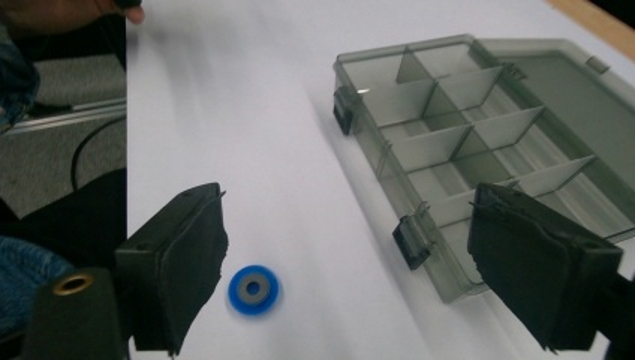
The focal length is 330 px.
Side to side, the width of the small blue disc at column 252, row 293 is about 0.029 m.
